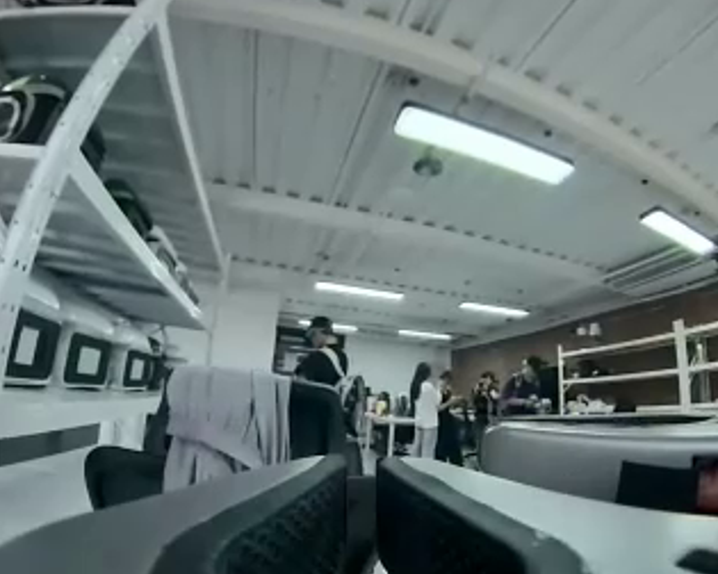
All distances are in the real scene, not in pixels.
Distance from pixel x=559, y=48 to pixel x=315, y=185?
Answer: 2.2m
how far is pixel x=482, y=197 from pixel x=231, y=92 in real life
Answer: approx 2.2m
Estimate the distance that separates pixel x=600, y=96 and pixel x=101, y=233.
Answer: I'd say 2.6m.
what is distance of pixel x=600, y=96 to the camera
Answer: About 1.7m.
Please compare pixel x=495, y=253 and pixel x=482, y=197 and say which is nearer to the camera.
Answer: Pixel x=482, y=197, I think.
